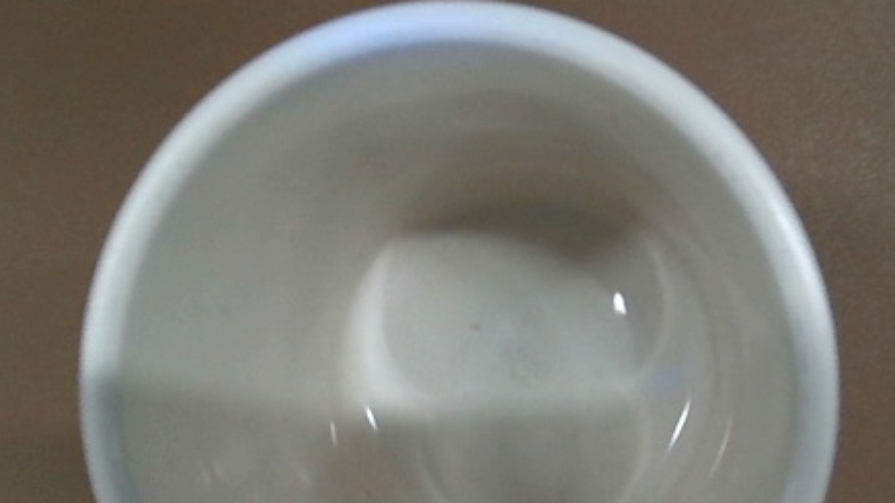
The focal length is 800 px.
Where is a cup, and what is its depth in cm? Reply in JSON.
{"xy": [462, 372], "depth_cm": 17.5}
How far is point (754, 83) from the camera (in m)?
0.170
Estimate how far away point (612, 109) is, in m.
0.119
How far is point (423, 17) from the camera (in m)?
0.099
